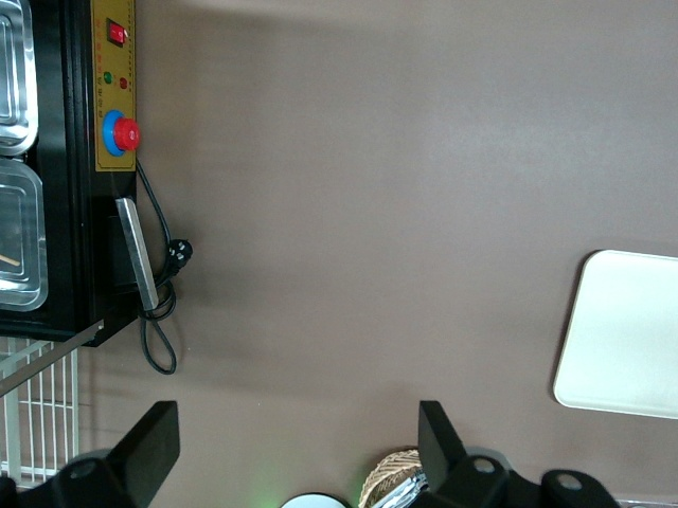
[INFO] more distant of pixel [75, 454] / pixel [428, 73]: Pixel [75, 454]
[INFO] more distant of pixel [176, 477] / pixel [283, 192]: Pixel [176, 477]
[INFO] pixel [498, 222] observed depth: 589 mm
[INFO] d(pixel [339, 181], pixel [75, 454]): 660 mm
[INFO] depth reading for pixel [290, 365]: 649 mm
[INFO] pixel [339, 181] depth estimate: 583 mm
[INFO] est. distance pixel [176, 477] to pixel [498, 222]: 688 mm
